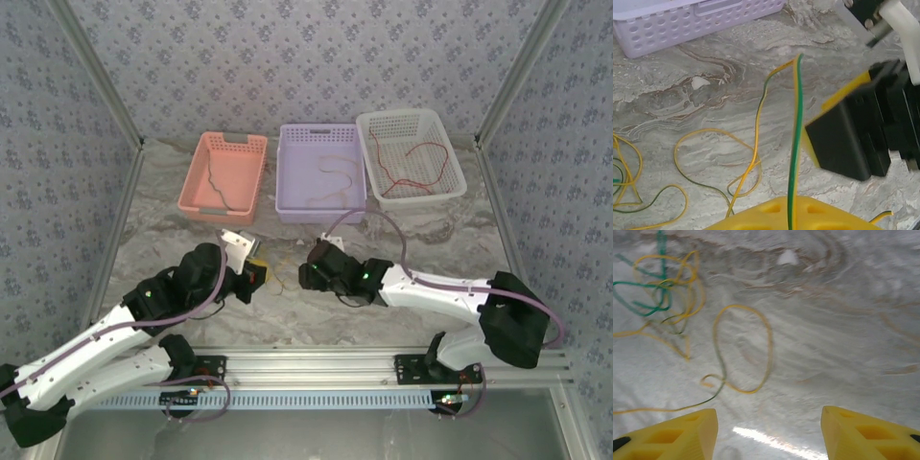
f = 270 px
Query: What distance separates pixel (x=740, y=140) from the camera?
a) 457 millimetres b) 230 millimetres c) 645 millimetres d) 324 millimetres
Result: d)
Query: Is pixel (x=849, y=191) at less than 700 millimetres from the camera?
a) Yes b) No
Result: a)
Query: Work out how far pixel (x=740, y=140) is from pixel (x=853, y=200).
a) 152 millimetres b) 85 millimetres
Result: a)
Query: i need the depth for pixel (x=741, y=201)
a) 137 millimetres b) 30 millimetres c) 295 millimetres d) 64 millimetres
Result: c)
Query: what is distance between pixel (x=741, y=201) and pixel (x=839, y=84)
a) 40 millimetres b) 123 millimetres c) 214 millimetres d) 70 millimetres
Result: c)
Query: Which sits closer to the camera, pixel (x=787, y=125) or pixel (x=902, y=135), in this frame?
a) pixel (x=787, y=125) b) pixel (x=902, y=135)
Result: b)
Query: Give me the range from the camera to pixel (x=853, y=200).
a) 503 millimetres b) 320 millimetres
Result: b)
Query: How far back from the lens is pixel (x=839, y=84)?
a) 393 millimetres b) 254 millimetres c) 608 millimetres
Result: a)
